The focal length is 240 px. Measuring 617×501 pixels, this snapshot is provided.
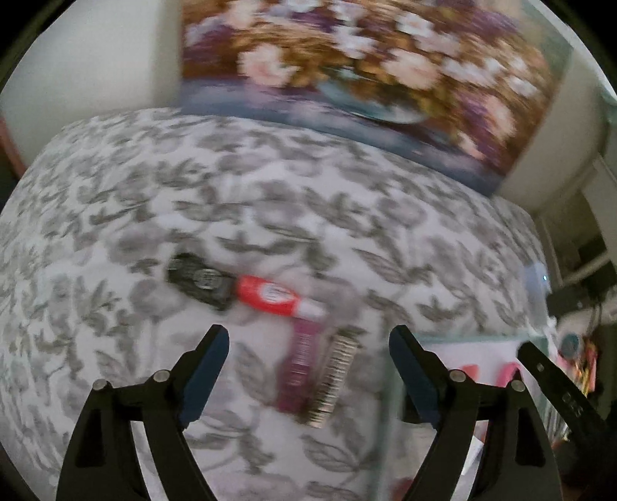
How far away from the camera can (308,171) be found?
0.919 ft

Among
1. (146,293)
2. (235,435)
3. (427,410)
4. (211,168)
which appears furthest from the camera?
(211,168)

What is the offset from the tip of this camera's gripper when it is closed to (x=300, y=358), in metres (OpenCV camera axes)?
(-0.005, 0.042, 0.052)

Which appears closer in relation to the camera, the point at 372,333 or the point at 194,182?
the point at 372,333

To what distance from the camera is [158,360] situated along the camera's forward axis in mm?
168

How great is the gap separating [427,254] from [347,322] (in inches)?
5.20

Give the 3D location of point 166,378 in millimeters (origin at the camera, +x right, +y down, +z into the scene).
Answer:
(-51, 41, 67)

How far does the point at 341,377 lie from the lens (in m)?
0.174

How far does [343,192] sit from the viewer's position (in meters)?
0.273

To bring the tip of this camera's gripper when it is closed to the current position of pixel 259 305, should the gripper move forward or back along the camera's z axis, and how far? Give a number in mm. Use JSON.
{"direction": "forward", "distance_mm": 59}

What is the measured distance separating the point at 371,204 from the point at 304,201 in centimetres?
8.1

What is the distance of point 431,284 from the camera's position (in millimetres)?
239

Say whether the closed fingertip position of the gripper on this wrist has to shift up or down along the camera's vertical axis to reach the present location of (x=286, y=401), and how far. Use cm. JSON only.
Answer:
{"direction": "down", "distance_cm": 7.7}

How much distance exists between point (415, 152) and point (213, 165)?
0.982 ft

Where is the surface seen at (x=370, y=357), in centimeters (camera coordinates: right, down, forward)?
(5.8, 8.4, 19.9)

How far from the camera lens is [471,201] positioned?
0.320m

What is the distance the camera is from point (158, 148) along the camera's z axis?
0.888ft

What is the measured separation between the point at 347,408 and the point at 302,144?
0.321 m

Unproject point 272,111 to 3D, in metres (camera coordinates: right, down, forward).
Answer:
(-0.054, -0.235, 0.304)

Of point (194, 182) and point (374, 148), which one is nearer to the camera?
point (194, 182)

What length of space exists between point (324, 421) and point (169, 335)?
15.6cm

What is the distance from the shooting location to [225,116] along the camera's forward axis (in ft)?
1.033

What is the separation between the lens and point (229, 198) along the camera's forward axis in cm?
24.6

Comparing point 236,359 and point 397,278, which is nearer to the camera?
point 236,359

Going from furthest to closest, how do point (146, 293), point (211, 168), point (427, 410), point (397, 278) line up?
point (211, 168) → point (397, 278) → point (146, 293) → point (427, 410)

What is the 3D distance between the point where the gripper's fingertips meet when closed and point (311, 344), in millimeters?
67

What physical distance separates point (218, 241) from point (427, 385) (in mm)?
212
